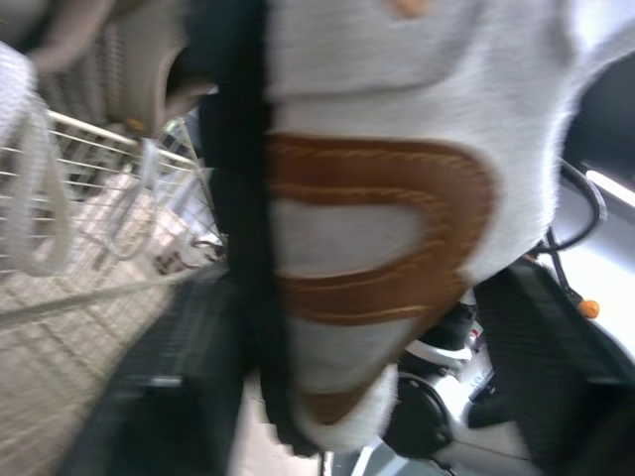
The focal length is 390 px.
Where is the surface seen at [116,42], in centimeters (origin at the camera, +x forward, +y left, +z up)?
(18.3, 9.6, 9.2)

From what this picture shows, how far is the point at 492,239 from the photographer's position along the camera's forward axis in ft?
0.22

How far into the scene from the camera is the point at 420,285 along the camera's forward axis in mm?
68

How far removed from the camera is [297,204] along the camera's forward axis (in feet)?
0.21

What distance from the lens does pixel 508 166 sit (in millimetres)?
62

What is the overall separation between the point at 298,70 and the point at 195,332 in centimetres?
4.4

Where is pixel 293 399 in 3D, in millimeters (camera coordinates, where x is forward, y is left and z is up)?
(86, 6, -36)

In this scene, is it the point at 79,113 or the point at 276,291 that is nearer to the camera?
the point at 276,291

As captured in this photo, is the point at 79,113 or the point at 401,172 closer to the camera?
the point at 401,172

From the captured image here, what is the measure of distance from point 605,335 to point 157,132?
0.736 feet

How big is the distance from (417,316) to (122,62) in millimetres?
189

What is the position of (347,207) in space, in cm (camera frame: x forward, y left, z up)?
(6.1, -0.4, 0.5)

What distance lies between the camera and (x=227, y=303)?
0.07 metres

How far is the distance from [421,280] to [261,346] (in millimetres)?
34

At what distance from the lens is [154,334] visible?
0.210ft

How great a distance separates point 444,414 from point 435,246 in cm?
26.5

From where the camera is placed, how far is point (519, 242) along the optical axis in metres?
0.07

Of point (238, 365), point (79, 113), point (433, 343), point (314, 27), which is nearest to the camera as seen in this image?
point (314, 27)

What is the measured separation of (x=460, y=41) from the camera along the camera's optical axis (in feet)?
0.18

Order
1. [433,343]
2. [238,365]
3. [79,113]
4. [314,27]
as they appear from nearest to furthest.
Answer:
[314,27] → [238,365] → [79,113] → [433,343]

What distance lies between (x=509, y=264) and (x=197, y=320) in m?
0.06

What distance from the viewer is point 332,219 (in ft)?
0.20
